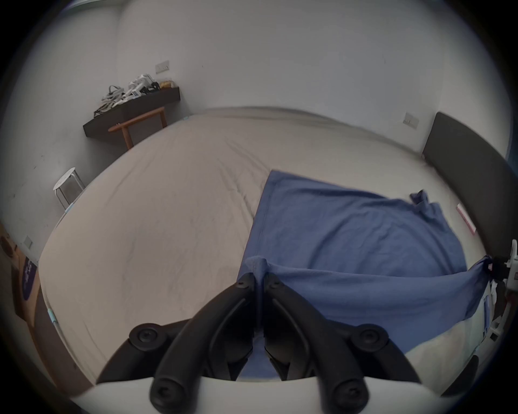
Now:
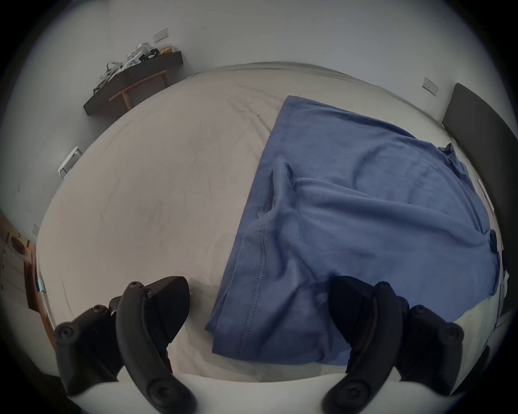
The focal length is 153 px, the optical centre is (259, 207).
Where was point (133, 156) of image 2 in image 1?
[142, 224]
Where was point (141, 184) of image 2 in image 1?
[156, 258]
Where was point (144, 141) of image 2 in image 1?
[149, 208]
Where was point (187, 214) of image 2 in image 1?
[198, 290]
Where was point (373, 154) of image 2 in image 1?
[334, 232]
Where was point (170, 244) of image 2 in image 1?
[189, 309]
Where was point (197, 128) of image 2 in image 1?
[195, 207]
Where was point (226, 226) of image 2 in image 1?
hidden
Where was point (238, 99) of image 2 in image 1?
[229, 171]
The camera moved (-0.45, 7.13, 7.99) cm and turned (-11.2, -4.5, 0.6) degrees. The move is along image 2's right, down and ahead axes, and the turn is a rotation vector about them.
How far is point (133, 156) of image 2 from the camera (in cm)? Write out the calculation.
Match in image 1: (142, 224)
Lens distortion: too large to triangulate
Depth ≈ 19.2 cm
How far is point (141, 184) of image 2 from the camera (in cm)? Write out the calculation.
Match in image 1: (156, 258)
Lens distortion: too large to triangulate
Depth ≈ 15.3 cm
